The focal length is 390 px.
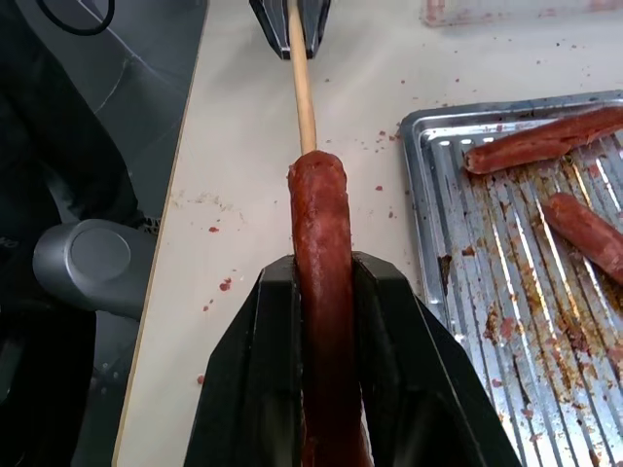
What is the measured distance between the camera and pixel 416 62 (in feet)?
0.91

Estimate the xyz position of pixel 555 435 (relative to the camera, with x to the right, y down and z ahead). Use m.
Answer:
(0.103, 0.084, 0.157)

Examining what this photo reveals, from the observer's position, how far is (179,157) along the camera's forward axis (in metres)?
0.26

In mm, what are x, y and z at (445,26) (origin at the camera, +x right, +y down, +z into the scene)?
(107, -158, 293)

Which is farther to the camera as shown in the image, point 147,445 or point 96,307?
point 96,307

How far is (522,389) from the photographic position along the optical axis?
16.7 cm

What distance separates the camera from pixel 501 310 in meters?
0.18

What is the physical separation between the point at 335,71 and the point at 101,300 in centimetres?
28.9

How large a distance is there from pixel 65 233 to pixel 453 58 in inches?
13.97

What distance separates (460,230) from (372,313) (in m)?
0.15

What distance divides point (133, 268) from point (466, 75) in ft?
1.11

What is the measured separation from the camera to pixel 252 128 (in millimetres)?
267

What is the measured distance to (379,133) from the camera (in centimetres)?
24.7

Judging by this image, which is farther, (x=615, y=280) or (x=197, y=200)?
(x=197, y=200)

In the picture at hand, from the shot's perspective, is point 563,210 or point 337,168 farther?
point 563,210

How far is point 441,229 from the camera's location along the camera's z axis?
0.20 m

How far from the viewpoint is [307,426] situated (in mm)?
77

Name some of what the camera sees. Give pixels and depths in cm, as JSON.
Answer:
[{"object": "reddish-brown sausage", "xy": [321, 224], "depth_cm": 8.7}]
